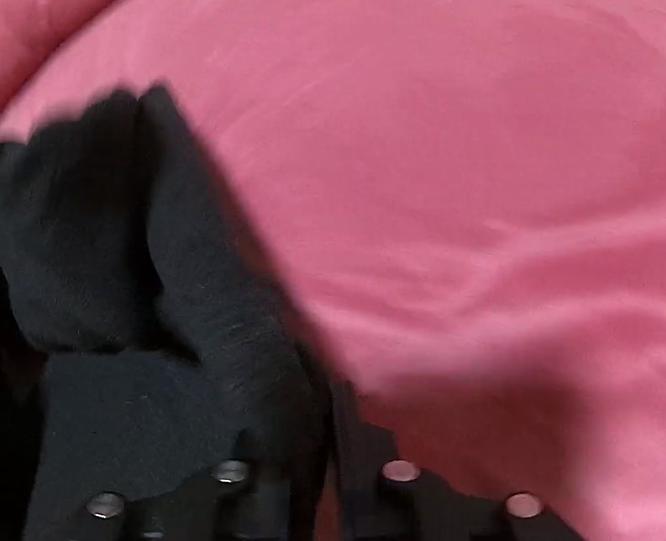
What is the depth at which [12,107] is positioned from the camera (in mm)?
660

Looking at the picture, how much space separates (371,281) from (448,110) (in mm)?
102

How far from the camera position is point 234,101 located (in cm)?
27.3

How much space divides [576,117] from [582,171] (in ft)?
0.120

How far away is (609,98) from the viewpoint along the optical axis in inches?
6.43

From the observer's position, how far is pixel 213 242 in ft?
0.554

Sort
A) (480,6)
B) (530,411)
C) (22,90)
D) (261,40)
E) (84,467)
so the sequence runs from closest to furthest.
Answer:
(530,411) < (84,467) < (480,6) < (261,40) < (22,90)

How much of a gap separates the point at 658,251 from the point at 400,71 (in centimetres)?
17.1

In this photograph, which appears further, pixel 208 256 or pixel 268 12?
pixel 268 12

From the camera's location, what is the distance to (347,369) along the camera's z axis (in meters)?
0.151

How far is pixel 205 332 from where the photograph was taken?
0.144m

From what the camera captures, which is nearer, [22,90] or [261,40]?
[261,40]

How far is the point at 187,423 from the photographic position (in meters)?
0.150

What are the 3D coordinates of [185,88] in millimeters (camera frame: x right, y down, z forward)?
(-129, -162, 318)

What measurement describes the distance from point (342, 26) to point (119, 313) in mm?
253

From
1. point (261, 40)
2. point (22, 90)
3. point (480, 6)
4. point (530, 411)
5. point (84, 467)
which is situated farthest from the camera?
point (22, 90)

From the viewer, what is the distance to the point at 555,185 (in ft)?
0.505

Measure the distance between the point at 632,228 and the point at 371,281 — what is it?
11.4 cm

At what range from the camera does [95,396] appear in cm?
17.4

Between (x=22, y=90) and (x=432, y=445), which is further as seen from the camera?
(x=22, y=90)

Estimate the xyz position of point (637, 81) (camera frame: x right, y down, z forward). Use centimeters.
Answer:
(17.0, -10.7, 16.1)

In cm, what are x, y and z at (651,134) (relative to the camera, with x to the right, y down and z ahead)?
(15.6, -6.8, 14.6)

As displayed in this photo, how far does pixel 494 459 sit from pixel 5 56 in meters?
1.028
